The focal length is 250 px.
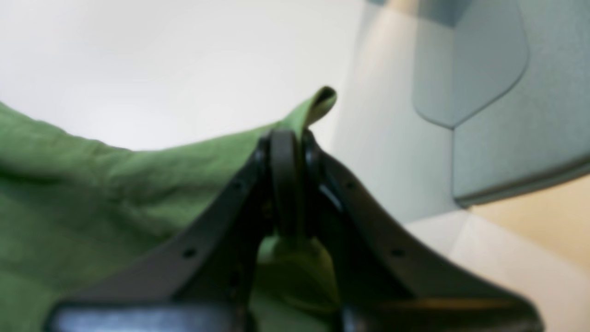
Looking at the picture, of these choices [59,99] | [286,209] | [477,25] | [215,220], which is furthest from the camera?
[477,25]

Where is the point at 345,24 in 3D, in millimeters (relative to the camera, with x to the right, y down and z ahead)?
(71, -200, 354)

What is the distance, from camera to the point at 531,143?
0.215 metres

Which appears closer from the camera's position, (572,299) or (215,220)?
(215,220)

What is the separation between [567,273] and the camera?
27.6 centimetres

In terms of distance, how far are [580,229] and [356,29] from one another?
1.253ft

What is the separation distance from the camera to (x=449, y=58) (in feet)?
1.209

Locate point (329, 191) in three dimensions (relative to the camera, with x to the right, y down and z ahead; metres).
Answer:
(0.011, 0.008, 0.084)

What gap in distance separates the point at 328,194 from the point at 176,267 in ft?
0.160

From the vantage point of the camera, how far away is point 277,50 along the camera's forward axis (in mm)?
314

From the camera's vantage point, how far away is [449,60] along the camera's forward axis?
14.45 inches

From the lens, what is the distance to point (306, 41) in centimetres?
32.9

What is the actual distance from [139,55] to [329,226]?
0.300m

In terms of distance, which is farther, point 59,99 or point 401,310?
point 59,99

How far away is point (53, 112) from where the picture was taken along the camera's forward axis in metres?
0.239

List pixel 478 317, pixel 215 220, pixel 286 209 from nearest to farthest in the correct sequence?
pixel 478 317, pixel 215 220, pixel 286 209

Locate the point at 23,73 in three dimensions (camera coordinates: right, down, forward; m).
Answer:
(-0.273, -0.093, 0.248)

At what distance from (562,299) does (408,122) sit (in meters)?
0.247

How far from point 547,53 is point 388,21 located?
0.208 metres

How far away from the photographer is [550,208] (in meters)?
0.306

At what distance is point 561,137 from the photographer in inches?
7.53

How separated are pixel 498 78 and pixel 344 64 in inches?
6.73

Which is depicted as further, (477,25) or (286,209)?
(477,25)
